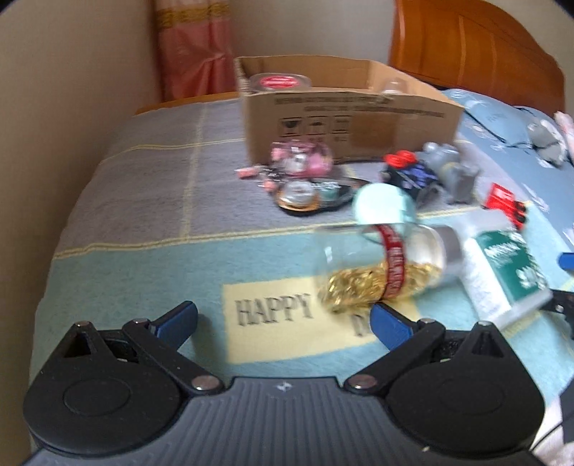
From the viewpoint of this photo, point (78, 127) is 293 millimeters away.
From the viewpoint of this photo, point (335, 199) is 215 millimeters away.
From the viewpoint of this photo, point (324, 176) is 237 millimeters away.
